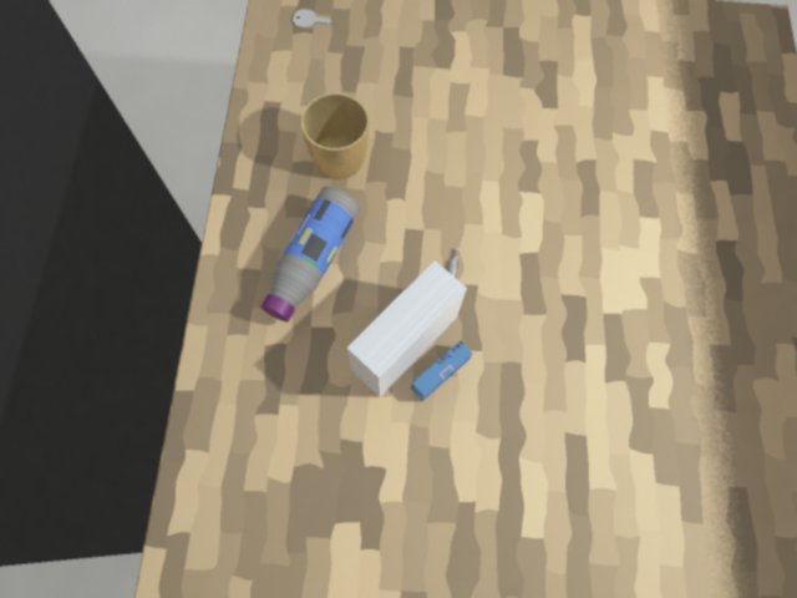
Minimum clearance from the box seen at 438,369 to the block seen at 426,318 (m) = 0.015
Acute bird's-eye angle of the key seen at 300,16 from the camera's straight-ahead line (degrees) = 87
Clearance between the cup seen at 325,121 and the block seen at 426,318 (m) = 0.147
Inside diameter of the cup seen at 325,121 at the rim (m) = 0.062
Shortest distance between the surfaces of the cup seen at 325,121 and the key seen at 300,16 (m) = 0.150
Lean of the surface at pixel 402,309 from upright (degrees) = 90
